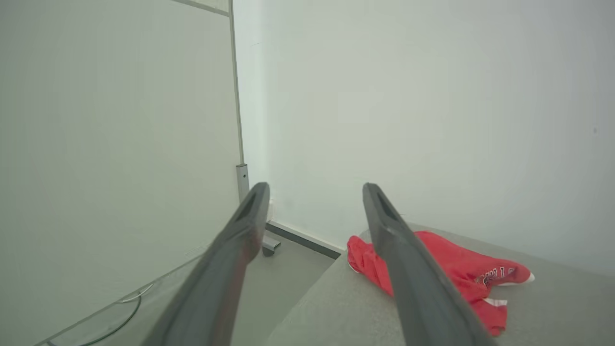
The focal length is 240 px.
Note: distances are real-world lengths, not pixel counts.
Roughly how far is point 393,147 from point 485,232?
0.326 meters

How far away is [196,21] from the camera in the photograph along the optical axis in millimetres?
651

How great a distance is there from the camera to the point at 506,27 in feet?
1.616

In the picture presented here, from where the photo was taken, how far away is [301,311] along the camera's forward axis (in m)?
0.338

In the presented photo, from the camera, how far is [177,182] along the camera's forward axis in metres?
0.679

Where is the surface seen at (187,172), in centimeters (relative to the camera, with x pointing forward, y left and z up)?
(70.0, 36.0, -1.7)

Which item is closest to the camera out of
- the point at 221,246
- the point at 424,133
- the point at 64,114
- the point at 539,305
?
the point at 221,246

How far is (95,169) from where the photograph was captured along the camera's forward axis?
504mm

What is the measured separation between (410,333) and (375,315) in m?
0.308

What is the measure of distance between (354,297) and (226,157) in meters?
0.629

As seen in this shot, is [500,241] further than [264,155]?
No

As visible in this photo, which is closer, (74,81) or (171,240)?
(74,81)

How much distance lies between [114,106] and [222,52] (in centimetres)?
36.0

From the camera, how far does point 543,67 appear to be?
47.2cm

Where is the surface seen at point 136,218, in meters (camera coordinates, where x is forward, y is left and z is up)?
(0.598, 0.444, -0.135)

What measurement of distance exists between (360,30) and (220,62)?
442 mm

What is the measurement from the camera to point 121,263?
0.564 m

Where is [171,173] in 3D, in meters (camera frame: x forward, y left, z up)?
(0.663, 0.386, -0.020)

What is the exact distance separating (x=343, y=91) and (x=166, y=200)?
2.038 ft

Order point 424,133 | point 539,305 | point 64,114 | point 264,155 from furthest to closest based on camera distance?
point 264,155 → point 424,133 → point 64,114 → point 539,305

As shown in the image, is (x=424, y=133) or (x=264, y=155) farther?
(x=264, y=155)

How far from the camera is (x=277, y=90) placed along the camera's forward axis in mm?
892

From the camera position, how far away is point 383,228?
0.081 m
